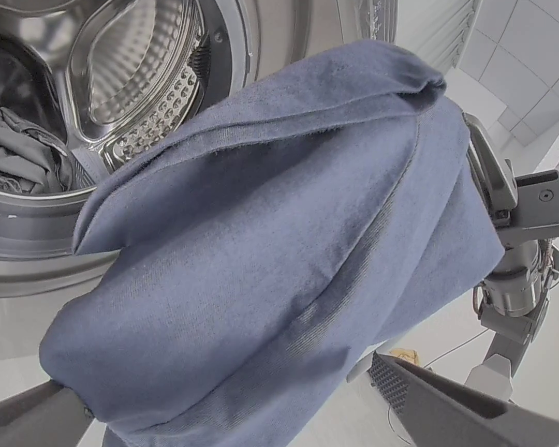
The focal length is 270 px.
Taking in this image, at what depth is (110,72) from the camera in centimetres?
38.8

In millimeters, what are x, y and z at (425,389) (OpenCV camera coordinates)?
(44, 48, 68)

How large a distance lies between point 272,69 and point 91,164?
37.8cm

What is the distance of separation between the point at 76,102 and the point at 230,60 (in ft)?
1.176

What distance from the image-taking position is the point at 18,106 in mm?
306

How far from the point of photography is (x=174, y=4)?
0.375 m

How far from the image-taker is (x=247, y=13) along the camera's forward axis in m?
0.195

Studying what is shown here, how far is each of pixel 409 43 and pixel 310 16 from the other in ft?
6.041

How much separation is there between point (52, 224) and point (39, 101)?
26.8 cm

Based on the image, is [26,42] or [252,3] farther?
[26,42]

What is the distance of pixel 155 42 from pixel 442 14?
2.155 m

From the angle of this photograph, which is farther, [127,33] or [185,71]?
[185,71]

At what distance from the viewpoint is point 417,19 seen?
135.7 centimetres

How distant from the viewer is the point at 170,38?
1.368ft

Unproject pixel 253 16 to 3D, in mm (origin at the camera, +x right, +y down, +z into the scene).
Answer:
(-18, -187, 206)

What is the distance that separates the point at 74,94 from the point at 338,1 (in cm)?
44.0

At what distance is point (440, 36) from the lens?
5.832 feet

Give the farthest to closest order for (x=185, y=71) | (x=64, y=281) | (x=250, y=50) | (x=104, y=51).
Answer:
(x=185, y=71), (x=104, y=51), (x=64, y=281), (x=250, y=50)

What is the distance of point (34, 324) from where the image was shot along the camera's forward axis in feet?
0.922

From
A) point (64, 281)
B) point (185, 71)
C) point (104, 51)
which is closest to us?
point (64, 281)

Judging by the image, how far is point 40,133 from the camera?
0.975 ft

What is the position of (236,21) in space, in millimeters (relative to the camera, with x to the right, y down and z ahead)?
(-31, -170, 192)

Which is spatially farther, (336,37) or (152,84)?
(152,84)
